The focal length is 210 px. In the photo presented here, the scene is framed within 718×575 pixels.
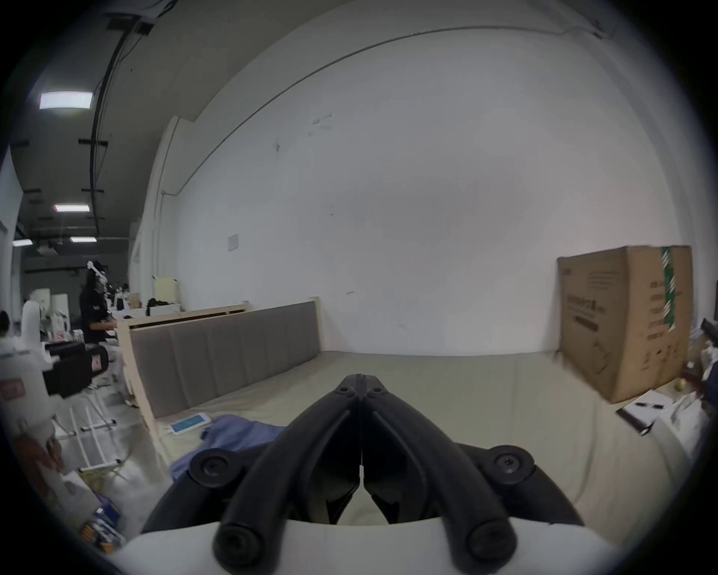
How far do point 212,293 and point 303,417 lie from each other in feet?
9.439

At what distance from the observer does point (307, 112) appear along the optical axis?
4.881 ft

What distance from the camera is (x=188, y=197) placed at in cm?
280.6

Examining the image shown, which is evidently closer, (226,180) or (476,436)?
(476,436)

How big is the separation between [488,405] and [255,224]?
6.972 ft

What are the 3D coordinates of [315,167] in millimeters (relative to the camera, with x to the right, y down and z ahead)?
(-339, -931, 1462)

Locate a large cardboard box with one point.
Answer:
(622,319)

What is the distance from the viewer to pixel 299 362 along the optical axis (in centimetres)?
123.3

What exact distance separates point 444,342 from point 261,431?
99.5 cm

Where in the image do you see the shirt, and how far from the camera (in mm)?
(236, 432), 480 mm

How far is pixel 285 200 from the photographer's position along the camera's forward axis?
63.42 inches

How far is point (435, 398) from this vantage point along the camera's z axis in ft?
2.203

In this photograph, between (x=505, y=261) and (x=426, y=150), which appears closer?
(x=505, y=261)

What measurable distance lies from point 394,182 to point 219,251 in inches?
82.88

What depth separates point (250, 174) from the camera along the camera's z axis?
1840 millimetres

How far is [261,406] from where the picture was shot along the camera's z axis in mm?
690

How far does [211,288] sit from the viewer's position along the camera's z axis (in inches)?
90.61

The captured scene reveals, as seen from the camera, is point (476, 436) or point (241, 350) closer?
point (476, 436)

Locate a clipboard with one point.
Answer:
(645, 411)

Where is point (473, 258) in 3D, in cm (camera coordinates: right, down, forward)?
(61.0, -15.7, 102.4)
